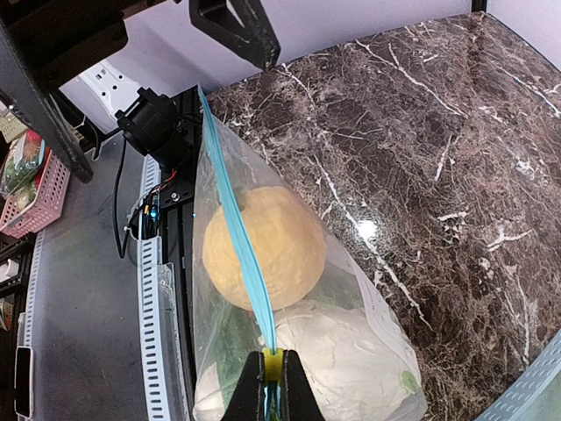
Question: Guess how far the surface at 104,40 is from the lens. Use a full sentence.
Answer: Seen from the camera, the surface at 104,40 lies at a depth of 0.123 metres.

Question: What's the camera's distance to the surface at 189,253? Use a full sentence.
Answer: In this image, the depth of the surface at 189,253 is roughly 0.414 metres.

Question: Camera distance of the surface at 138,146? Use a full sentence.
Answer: The surface at 138,146 lies at roughly 0.406 metres from the camera.

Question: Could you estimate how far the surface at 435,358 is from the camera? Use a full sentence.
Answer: The z-distance from the camera to the surface at 435,358 is 0.257 metres.

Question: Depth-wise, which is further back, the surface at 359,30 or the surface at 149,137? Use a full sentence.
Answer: Measured from the camera, the farther of the surface at 359,30 and the surface at 149,137 is the surface at 359,30.

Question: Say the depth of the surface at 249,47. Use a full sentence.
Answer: The surface at 249,47 lies at roughly 0.122 metres from the camera.

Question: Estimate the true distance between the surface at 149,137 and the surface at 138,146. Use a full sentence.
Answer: As the crow flies, the surface at 149,137 to the surface at 138,146 is 0.023 metres.

